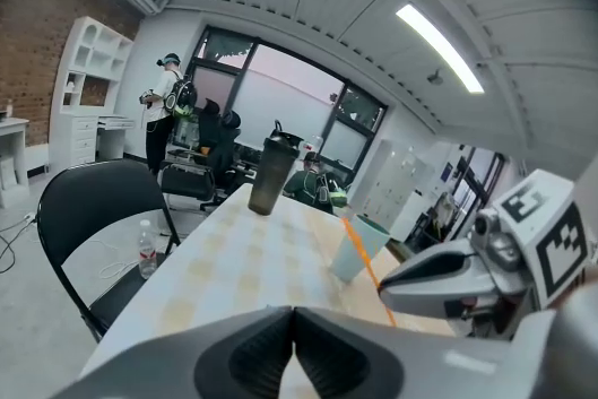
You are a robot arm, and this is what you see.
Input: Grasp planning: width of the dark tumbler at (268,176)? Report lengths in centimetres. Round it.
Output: 8
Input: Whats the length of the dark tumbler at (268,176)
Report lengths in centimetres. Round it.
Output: 21
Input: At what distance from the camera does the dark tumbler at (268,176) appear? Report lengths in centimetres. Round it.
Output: 40
